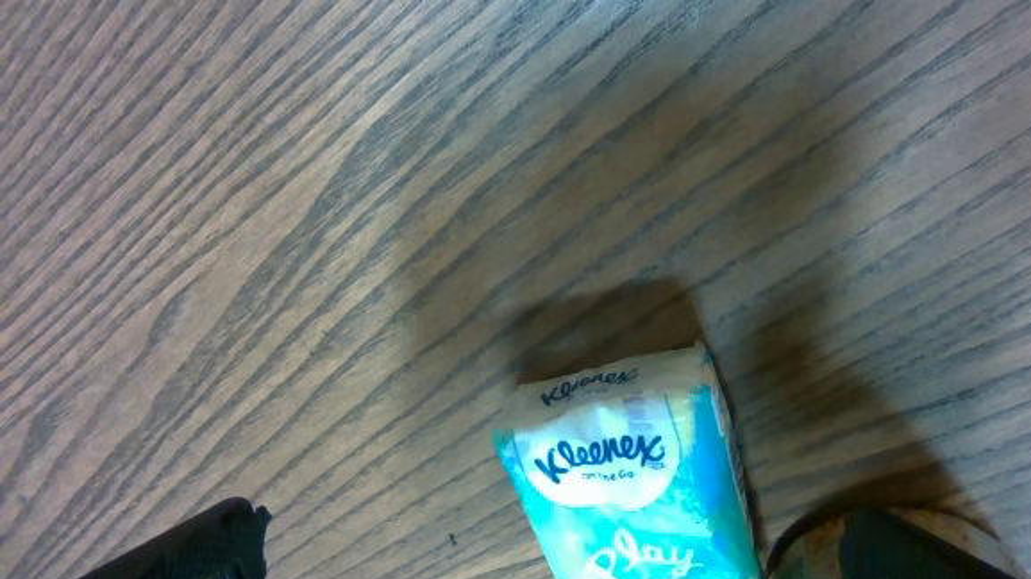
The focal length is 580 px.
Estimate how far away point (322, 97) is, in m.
0.136
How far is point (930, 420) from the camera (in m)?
0.144
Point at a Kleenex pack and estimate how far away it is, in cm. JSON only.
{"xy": [613, 444], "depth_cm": 12.8}
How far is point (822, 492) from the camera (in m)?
0.156
